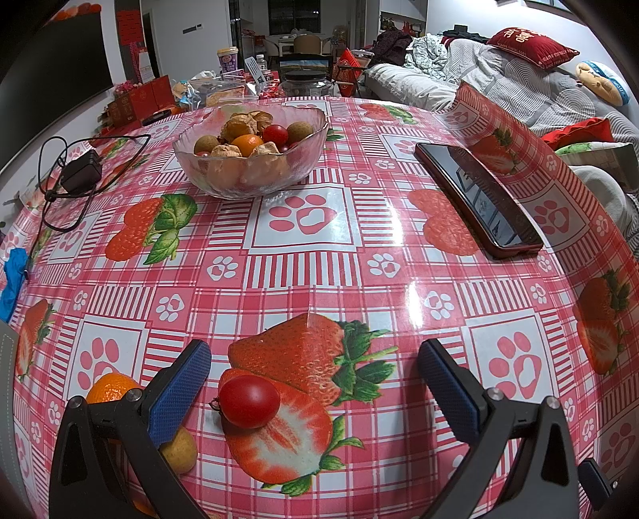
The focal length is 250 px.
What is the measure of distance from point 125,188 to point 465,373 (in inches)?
14.63

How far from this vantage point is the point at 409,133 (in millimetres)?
280

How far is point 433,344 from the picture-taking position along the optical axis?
0.350ft

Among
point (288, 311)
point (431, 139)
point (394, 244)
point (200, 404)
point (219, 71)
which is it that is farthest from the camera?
point (219, 71)

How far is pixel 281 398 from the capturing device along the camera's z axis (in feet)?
0.376

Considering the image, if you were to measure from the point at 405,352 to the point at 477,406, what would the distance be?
68mm

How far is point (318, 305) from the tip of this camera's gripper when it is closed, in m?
0.023

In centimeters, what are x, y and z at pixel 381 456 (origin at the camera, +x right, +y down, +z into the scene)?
(3.4, 9.3, 9.6)

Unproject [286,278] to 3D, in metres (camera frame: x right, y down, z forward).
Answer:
(-0.018, 0.004, 0.158)

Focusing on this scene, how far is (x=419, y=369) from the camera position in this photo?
118 millimetres

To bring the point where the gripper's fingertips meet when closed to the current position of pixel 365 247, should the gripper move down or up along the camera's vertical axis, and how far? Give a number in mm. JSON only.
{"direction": "up", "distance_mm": 53}

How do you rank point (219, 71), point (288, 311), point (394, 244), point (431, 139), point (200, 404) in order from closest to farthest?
point (200, 404) < point (288, 311) < point (394, 244) < point (431, 139) < point (219, 71)

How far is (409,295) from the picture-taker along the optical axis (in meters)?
0.152

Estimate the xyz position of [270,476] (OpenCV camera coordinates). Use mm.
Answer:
(-21, 100, 88)

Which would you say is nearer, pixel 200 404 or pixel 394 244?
pixel 200 404

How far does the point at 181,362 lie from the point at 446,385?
11.4 centimetres

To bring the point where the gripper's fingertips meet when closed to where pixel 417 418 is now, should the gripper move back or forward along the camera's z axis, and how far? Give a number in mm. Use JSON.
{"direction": "back", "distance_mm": 25}

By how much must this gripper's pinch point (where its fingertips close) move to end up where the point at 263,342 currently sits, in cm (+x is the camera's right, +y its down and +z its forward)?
(-2.8, 0.5, 0.2)

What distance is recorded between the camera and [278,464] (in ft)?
0.307

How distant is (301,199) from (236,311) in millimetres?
113

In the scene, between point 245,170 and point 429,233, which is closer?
point 245,170

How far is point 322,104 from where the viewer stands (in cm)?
30.5

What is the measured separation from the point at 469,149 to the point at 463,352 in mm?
278

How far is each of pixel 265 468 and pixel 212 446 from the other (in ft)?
0.097

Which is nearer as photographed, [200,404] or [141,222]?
[200,404]

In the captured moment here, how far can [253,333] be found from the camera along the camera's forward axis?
13.6cm

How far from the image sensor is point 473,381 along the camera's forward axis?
0.075 metres
